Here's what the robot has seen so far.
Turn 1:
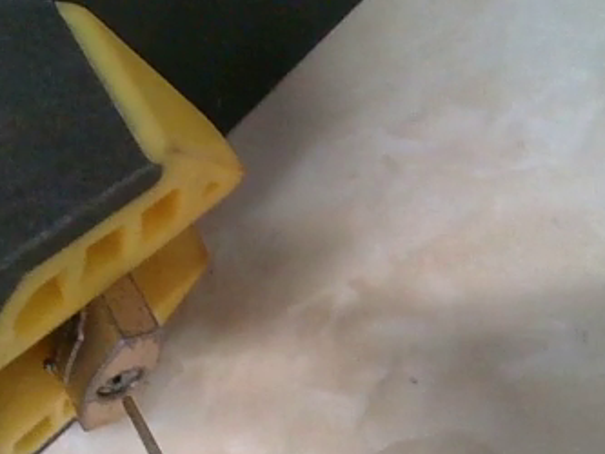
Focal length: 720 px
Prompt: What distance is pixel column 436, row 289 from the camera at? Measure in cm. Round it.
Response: 13

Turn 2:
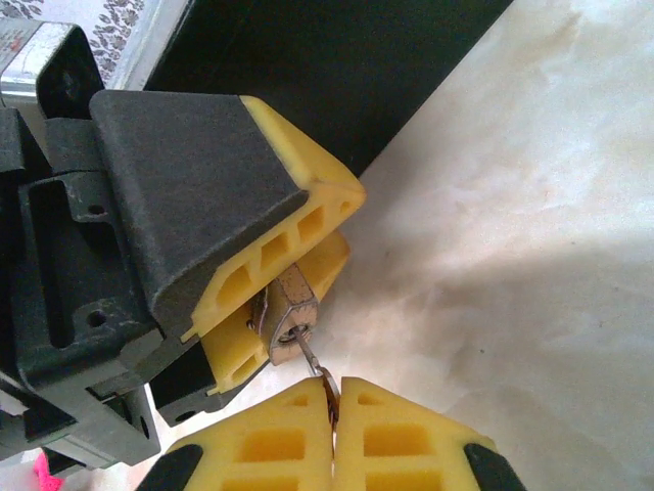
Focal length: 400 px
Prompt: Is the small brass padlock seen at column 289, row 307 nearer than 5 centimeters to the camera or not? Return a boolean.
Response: false

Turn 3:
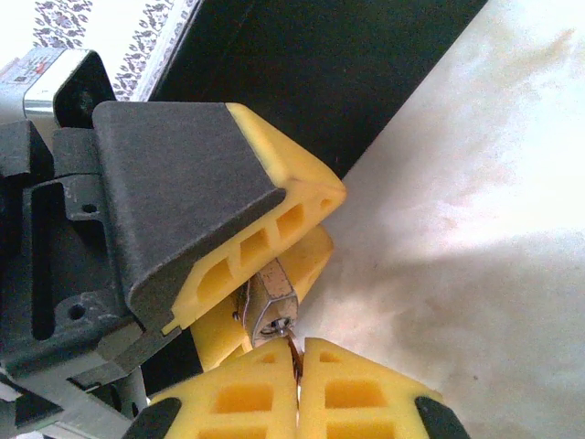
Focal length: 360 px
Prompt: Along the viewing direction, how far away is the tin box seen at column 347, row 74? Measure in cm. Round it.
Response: 14

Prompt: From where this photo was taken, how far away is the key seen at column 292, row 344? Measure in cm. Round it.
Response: 9

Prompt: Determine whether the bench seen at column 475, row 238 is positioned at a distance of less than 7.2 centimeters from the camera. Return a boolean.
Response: false

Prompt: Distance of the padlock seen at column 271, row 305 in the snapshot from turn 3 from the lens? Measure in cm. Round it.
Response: 9

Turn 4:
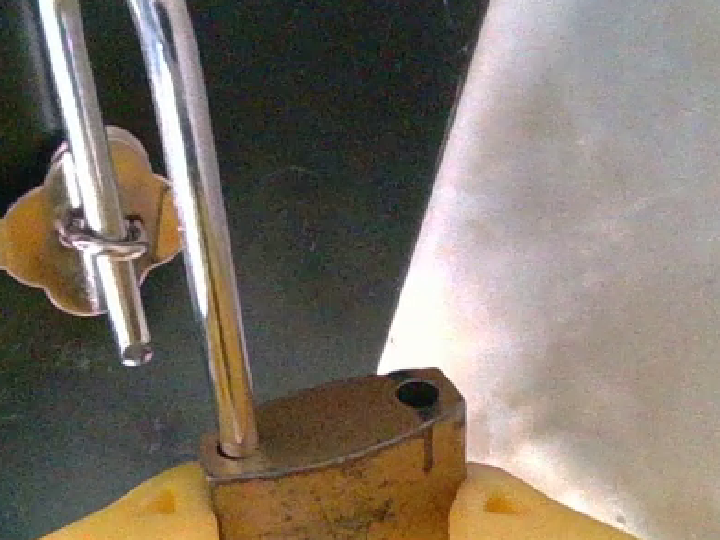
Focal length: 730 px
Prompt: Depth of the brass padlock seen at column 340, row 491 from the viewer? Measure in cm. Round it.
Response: 8

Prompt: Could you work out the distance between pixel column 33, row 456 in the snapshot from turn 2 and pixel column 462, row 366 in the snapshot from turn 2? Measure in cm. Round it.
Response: 33

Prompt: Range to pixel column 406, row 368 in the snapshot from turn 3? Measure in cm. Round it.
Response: 11

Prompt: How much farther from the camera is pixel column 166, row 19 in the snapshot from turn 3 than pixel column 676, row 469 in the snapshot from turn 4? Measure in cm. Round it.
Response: 44

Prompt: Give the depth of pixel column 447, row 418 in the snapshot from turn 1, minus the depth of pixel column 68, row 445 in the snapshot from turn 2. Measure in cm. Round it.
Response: 4

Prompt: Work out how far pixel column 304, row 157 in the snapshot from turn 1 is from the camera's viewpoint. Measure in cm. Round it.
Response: 16

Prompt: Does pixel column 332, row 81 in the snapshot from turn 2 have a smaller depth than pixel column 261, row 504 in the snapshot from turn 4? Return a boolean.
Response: false

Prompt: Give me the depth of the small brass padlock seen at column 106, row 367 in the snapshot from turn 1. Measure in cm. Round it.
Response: 11

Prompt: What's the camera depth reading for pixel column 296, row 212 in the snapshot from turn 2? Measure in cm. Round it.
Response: 9

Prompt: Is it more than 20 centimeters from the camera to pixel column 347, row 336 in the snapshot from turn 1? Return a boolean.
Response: false

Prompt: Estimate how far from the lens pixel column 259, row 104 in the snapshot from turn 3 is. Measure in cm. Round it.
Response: 14

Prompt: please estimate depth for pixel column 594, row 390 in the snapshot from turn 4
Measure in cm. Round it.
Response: 10

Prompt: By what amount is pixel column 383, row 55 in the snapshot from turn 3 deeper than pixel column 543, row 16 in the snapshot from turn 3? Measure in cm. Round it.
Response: 3

